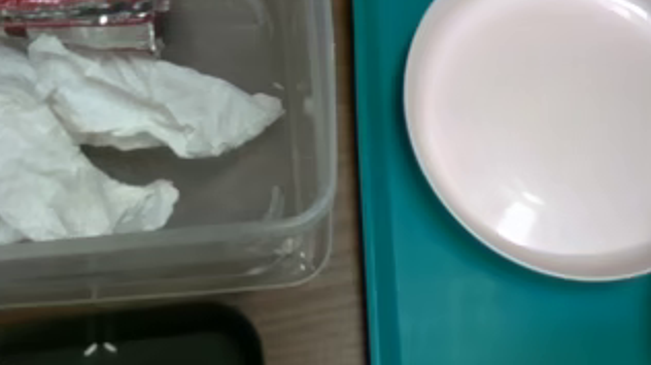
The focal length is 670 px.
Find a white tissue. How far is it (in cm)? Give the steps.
Position in the image: (130, 100)
Edges: (41, 84), (265, 129)
Size in the image = √((265 - 41)² + (129 - 84)²) = 228 px
Real size ≈ 9.9 cm
Distance = focal length × real size / size in the image = 670 × 9.9 / 228 = 29.1 cm
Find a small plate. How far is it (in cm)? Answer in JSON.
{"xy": [579, 108], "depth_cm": 36.7}
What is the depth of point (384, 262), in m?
0.338
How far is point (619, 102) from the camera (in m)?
0.370
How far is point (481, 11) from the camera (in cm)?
36.5
